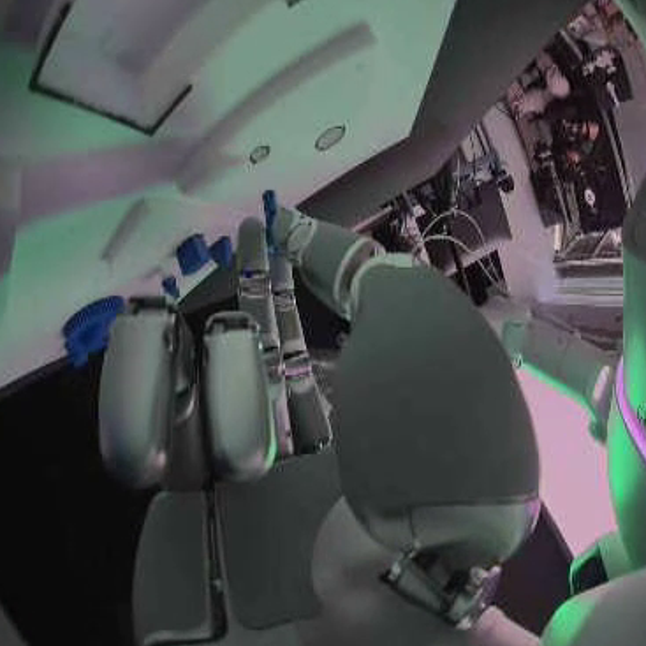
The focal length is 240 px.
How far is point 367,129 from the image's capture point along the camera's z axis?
0.16 metres

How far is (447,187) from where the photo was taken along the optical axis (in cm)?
57.2

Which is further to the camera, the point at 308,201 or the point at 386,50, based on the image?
the point at 308,201

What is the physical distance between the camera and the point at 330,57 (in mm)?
77

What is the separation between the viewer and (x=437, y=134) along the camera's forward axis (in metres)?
0.24

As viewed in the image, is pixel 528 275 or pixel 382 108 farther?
pixel 528 275

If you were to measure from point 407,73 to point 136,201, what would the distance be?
16.4 centimetres

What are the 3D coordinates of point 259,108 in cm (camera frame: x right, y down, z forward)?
(-2.9, -7.5, 8.6)

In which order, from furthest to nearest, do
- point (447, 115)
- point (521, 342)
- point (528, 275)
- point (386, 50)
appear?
point (528, 275) > point (521, 342) > point (447, 115) > point (386, 50)

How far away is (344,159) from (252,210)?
0.09m

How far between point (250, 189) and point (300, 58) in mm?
90

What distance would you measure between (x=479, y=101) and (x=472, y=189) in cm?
141.6

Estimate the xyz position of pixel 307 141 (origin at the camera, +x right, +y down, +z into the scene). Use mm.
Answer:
(-11, -91, 133)

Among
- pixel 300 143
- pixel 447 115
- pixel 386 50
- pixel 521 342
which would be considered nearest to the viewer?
pixel 386 50

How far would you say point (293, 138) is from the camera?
0.396 ft

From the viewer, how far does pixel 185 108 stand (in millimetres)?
68

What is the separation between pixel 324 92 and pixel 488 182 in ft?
5.61

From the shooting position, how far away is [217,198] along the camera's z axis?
13.7 cm

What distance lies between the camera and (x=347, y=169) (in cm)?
22.1

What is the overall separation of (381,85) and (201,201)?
123mm

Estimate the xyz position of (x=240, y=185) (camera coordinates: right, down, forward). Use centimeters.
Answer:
(-5.5, -7.1, 14.0)

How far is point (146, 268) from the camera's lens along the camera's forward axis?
0.503ft

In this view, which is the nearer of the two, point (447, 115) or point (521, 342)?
point (447, 115)
